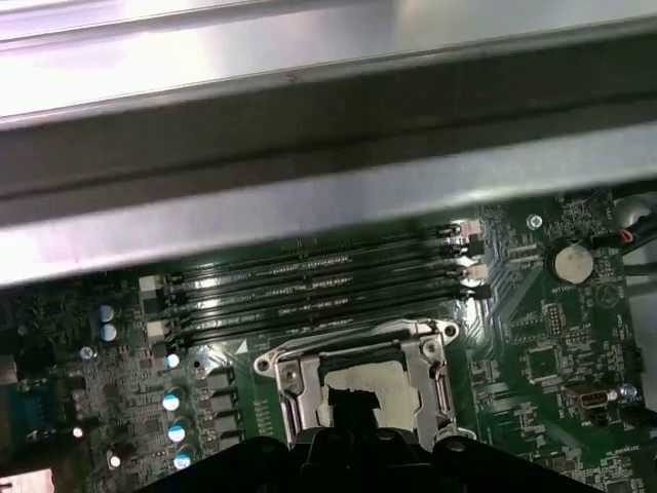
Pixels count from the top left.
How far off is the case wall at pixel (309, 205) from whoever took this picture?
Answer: 5.2 centimeters
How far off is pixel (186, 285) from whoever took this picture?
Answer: 19.7 centimeters
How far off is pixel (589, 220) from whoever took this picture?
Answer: 21.0 centimeters
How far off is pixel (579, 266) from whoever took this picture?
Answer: 20.4 centimeters
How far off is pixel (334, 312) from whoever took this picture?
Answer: 20.2 centimeters
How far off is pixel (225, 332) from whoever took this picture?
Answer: 20.1 centimeters
